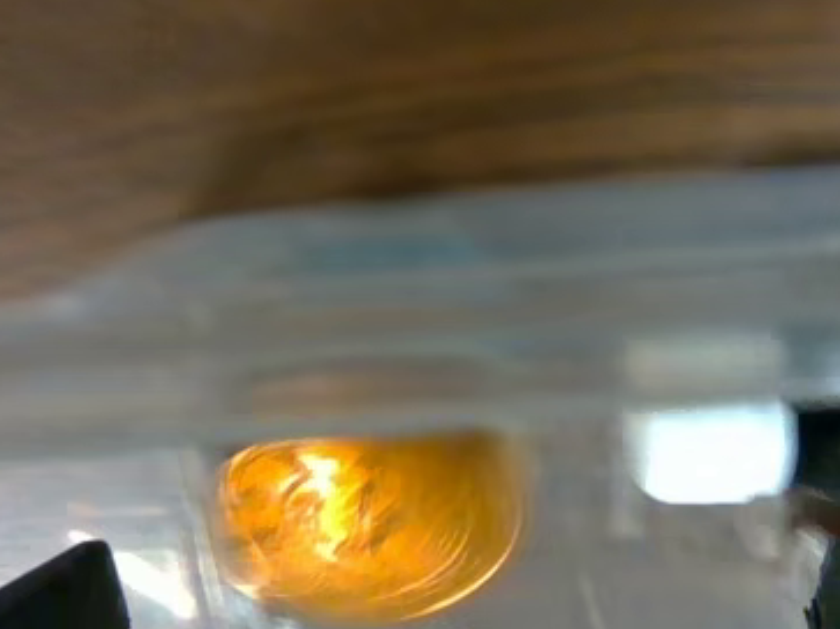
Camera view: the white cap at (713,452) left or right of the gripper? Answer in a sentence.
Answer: Relative to the end effector, the white cap at (713,452) falls on the right.
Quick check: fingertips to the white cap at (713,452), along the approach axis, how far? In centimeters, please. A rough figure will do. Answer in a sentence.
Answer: Ignoring sideways offset, the white cap at (713,452) is ahead of the fingertips along the gripper's axis by 3 cm.
